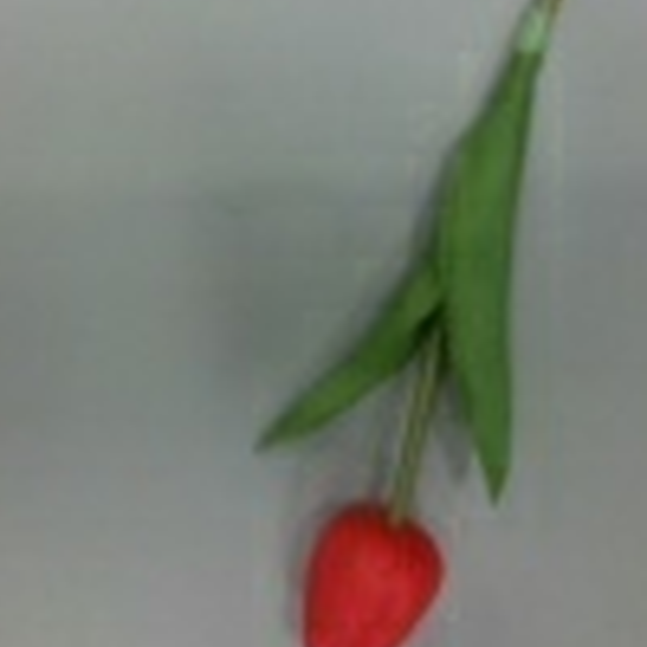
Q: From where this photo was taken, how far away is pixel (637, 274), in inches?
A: 10.1
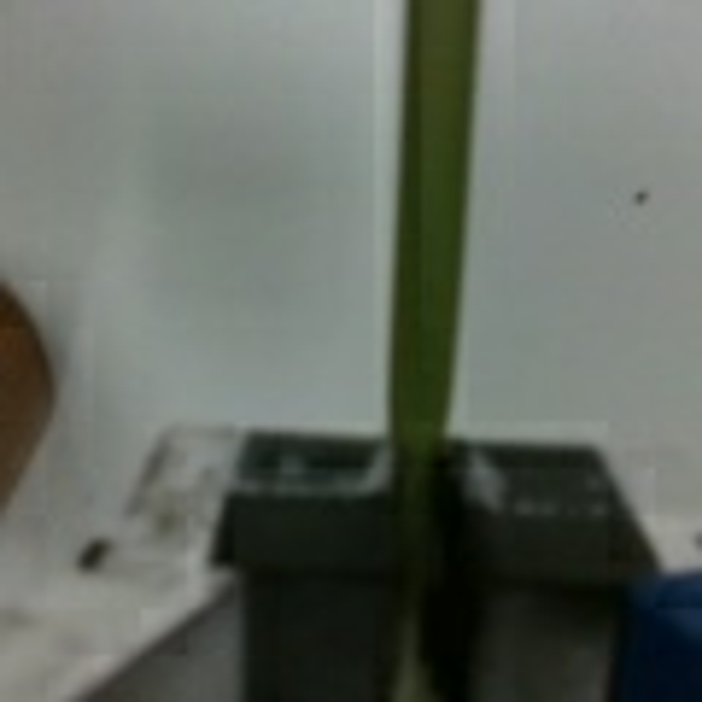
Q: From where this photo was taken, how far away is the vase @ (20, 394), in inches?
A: 9.4
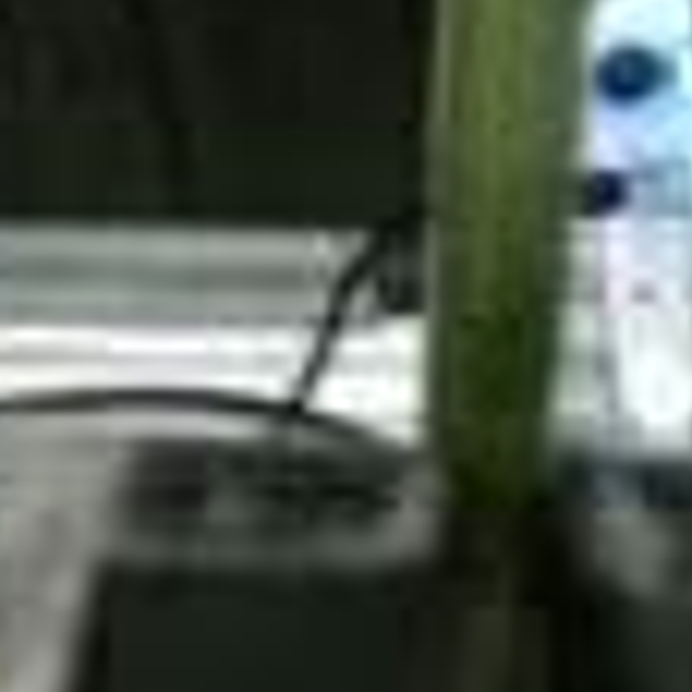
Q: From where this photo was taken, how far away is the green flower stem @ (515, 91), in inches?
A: 2.8
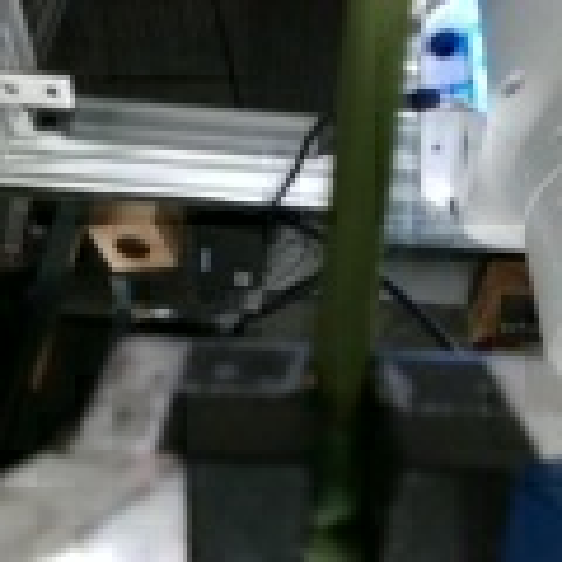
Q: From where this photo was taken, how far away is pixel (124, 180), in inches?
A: 21.6
